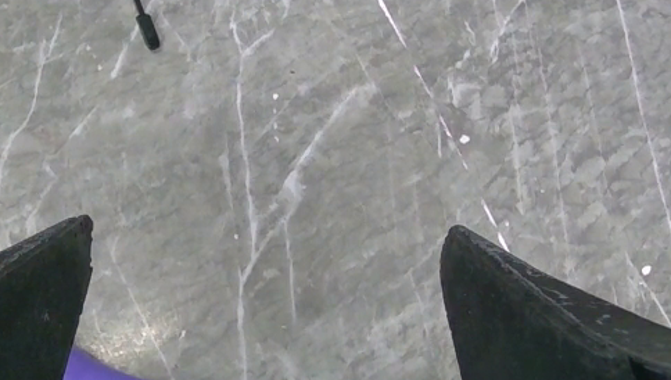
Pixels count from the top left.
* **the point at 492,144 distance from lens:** 0.41 meters
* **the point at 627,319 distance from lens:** 0.09 meters
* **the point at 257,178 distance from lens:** 0.36 meters
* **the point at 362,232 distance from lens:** 0.37 meters
